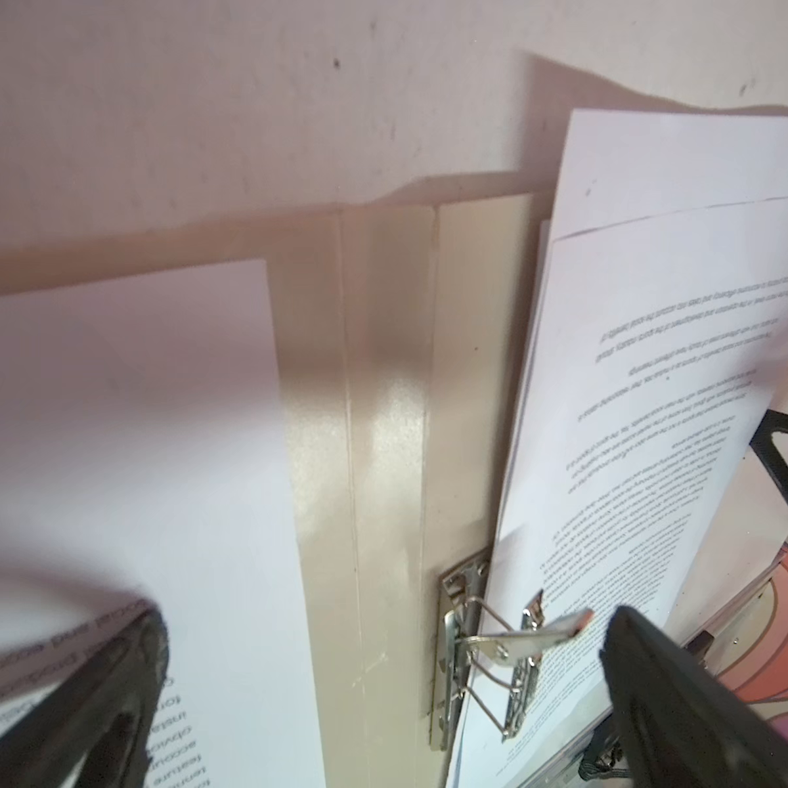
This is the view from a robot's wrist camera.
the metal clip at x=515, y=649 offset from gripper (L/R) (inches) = right 2.2
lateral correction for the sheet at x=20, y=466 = left
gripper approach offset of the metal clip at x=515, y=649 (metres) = 0.049
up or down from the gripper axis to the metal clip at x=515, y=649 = down
